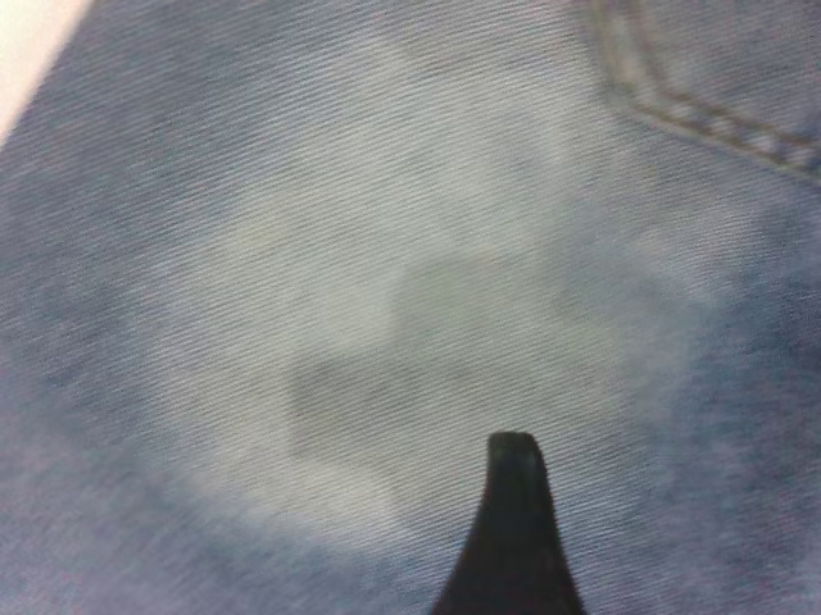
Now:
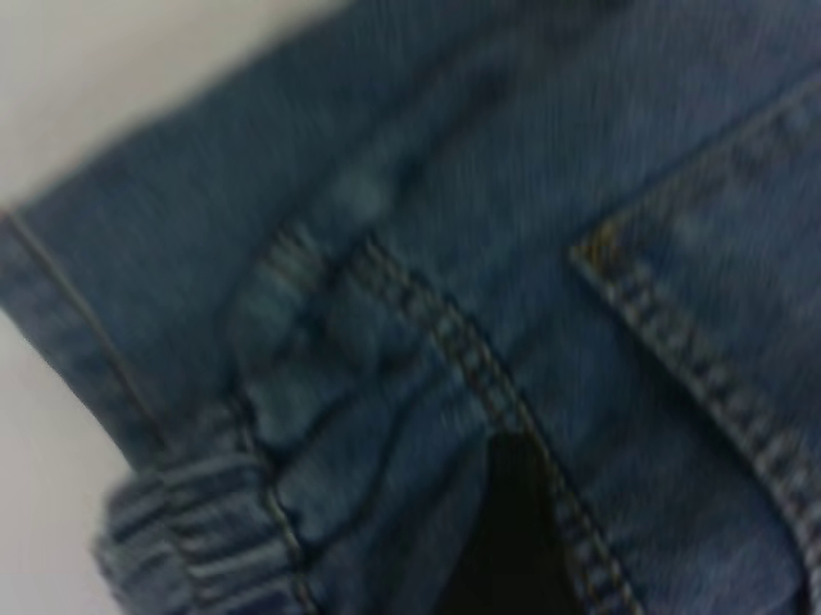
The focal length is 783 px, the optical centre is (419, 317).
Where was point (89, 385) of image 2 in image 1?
out of view
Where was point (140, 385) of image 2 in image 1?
out of view
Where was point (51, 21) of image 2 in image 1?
out of view
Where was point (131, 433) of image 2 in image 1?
out of view
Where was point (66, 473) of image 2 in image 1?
out of view
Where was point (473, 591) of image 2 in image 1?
on the gripper
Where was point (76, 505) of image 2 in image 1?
out of view
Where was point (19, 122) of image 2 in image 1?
out of view
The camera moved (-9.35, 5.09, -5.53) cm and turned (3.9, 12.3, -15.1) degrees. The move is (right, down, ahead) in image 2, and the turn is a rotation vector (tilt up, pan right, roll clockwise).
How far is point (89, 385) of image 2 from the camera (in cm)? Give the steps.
In image 1: out of view, so can't triangulate
Depth: about 23.7 cm
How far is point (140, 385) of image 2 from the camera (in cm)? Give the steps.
In image 1: out of view, so can't triangulate
Depth: about 23.4 cm
